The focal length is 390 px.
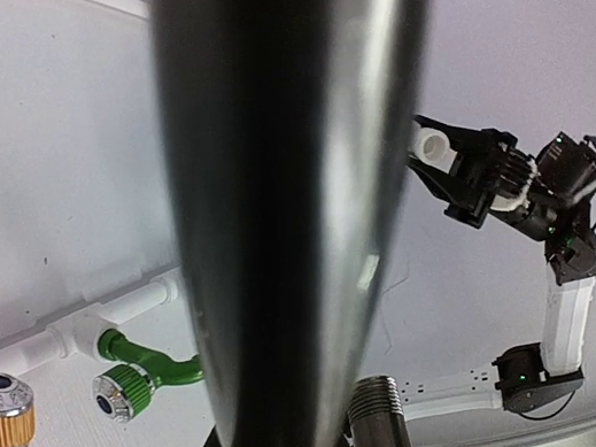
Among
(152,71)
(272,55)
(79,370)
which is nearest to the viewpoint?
(272,55)

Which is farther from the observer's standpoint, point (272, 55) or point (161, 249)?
point (161, 249)

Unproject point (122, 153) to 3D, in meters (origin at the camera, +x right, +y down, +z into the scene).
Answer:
(-0.218, -0.086, 0.447)

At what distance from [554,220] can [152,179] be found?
49.4 centimetres

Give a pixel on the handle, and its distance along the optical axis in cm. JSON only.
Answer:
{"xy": [279, 170], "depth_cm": 3.8}

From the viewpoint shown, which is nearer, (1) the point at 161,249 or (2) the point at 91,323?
(2) the point at 91,323

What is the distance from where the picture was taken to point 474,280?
71.1cm

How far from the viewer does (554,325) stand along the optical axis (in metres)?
0.429

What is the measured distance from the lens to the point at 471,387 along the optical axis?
1.732ft

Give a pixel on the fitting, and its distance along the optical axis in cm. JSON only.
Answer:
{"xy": [432, 147], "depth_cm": 34.8}

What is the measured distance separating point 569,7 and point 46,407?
3.265 feet

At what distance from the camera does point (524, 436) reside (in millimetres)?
693

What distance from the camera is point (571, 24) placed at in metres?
0.563

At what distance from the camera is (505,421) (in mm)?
710

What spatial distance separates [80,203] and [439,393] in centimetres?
56.5

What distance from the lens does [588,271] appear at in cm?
37.3

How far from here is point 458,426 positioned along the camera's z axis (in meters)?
0.753

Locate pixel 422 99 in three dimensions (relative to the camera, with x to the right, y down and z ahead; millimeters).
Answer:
(241, -236, 703)

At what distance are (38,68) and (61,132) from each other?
82mm
